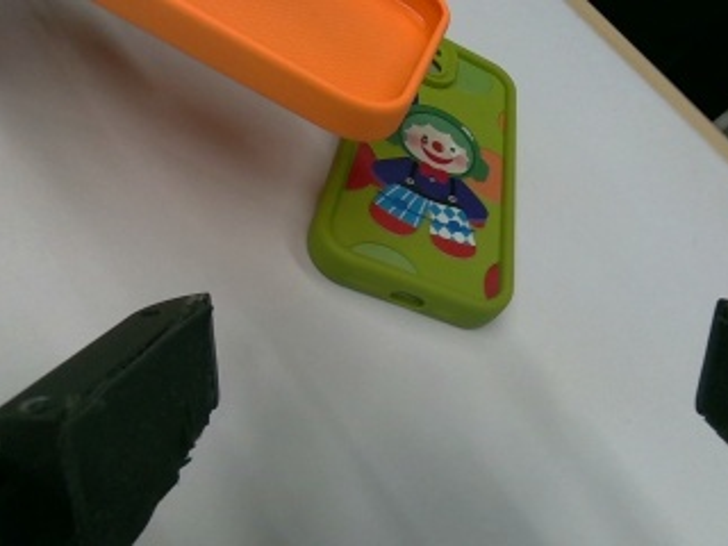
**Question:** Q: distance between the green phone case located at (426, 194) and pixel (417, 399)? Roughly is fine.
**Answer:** 3 inches

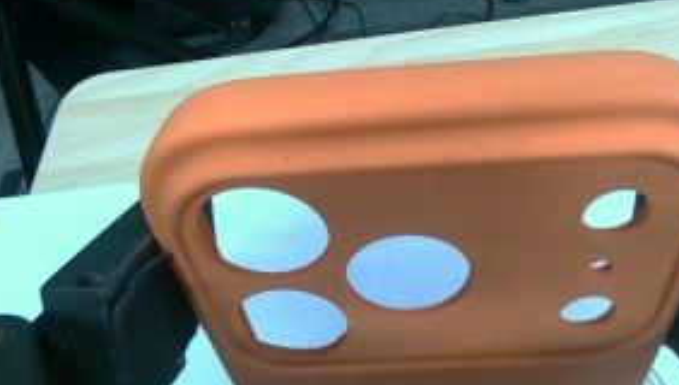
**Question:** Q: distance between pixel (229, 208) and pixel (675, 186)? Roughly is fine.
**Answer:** 8 inches

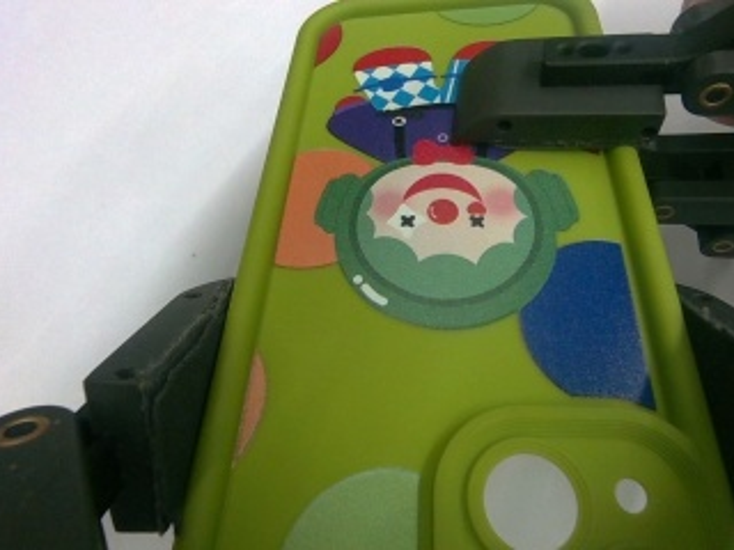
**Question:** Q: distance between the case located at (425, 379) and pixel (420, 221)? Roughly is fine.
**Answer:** 1 inch

